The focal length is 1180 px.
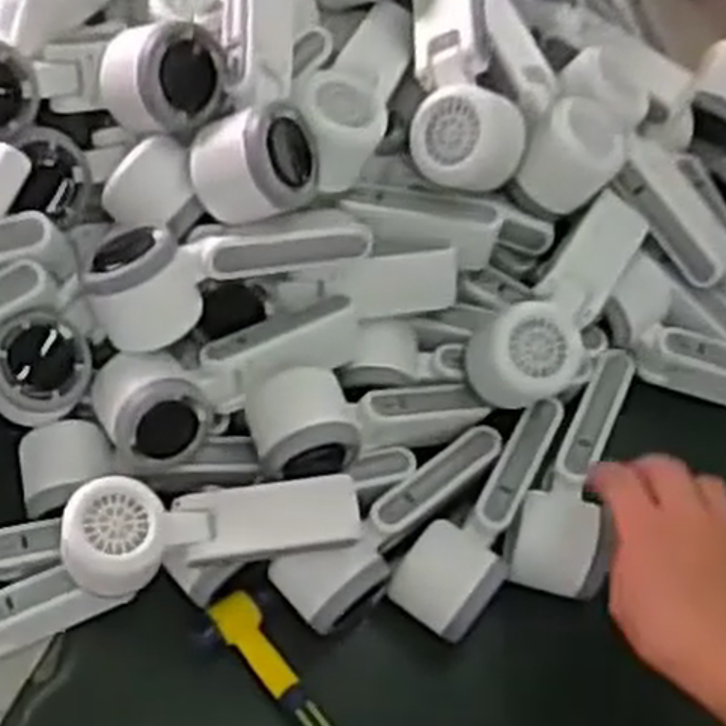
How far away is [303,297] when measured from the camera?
0.734 meters

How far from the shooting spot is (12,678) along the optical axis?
26.63 inches

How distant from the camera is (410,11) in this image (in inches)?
31.09

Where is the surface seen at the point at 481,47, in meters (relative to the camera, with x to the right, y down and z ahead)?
(0.067, -0.185, 0.752)

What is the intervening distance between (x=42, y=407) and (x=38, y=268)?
0.078m

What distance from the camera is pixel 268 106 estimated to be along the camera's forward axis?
66.7cm

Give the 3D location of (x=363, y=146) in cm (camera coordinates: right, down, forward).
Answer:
(-0.2, -12.2, 70.5)

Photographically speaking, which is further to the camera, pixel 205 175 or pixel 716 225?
pixel 716 225

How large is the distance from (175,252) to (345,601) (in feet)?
0.739

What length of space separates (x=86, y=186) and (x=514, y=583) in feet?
1.171

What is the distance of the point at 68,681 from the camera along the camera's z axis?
66.2cm

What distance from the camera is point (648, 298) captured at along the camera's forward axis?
81.6 cm

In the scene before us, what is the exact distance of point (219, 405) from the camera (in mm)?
698

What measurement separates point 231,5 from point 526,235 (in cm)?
23.8

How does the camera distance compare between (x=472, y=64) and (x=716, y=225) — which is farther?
(x=716, y=225)

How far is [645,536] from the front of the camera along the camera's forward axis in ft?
2.063

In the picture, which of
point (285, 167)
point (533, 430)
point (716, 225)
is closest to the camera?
point (285, 167)

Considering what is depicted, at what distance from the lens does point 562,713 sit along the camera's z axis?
692 millimetres

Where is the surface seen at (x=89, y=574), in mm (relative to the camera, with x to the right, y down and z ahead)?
(-149, 115, 628)

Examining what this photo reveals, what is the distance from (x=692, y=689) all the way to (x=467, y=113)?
0.353 meters

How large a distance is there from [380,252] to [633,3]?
33.0 centimetres

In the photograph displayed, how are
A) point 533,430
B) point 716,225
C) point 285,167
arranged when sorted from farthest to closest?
point 716,225
point 533,430
point 285,167
